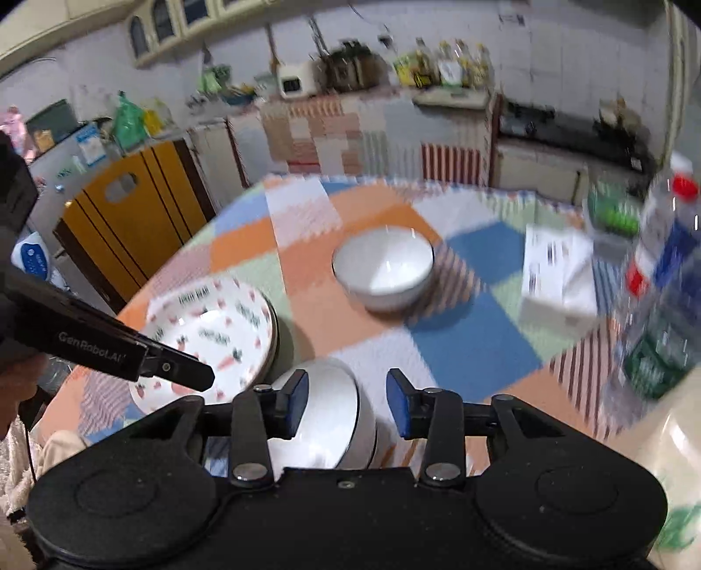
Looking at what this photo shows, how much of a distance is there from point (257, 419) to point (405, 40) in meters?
1.78

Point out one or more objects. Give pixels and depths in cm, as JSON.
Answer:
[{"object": "yellow cabinet", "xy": [127, 224], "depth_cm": 65.5}]

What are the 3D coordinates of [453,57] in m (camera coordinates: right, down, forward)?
(0.512, -1.177, 1.157)

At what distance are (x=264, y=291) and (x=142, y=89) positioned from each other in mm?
2531

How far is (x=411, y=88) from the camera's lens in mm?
1277

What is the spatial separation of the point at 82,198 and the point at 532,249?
2.866 feet

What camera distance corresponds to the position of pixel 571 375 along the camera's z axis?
0.927 ft

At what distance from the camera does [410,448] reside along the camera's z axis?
275 millimetres

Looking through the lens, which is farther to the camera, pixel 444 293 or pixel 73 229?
pixel 73 229

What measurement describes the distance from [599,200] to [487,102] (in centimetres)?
97.2

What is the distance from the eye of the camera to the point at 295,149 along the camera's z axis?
1.50 m

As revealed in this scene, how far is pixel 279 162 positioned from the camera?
1.59 m

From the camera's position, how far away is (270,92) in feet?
5.11

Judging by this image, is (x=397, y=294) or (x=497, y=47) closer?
(x=397, y=294)

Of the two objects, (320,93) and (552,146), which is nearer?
(552,146)

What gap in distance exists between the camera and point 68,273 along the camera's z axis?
1058 mm

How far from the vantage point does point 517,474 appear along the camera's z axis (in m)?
0.05

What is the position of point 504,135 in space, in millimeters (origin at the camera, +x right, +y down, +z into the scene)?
(632, -677, 1062)
